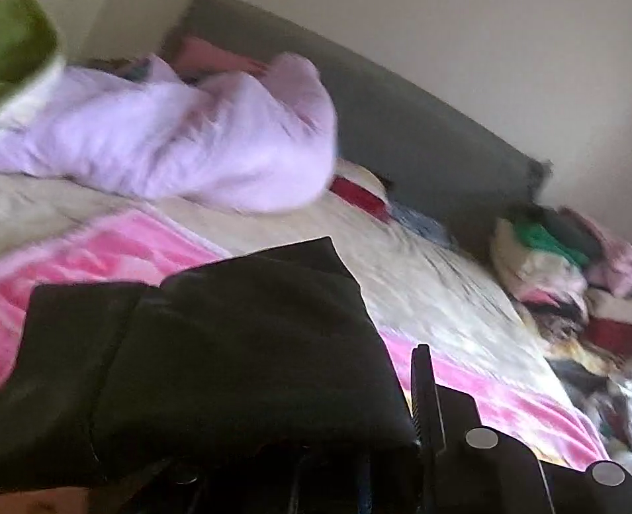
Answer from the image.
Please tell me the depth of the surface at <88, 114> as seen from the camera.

0.66 m

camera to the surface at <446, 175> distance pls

1.93 m

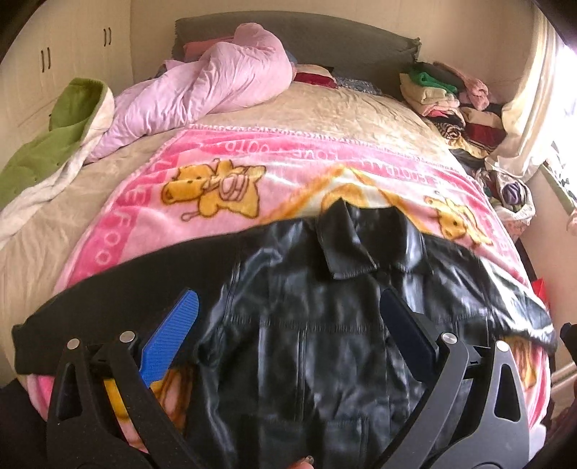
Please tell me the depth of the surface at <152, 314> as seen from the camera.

0.22 m

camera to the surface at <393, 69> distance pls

1.33 m

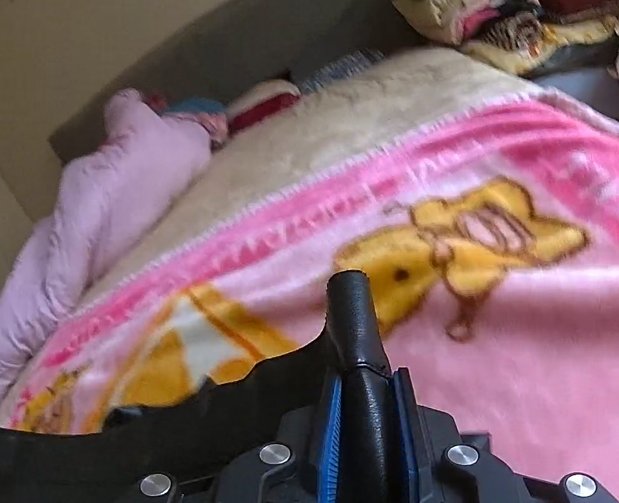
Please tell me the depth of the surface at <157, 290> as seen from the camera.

0.55 m

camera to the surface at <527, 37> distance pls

1.00 m

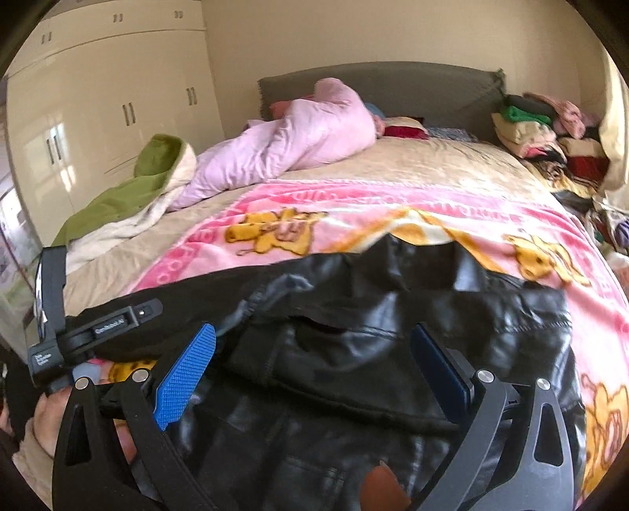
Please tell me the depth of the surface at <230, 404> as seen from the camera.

0.20 m

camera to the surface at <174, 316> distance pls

0.30 m

